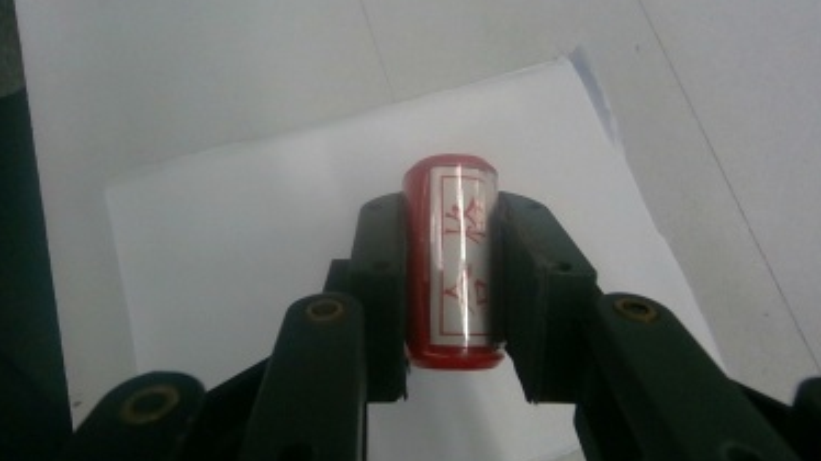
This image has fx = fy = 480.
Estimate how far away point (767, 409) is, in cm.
6.2
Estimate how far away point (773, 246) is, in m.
0.142
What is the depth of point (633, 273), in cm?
13.6
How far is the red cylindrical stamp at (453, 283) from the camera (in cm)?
10.1
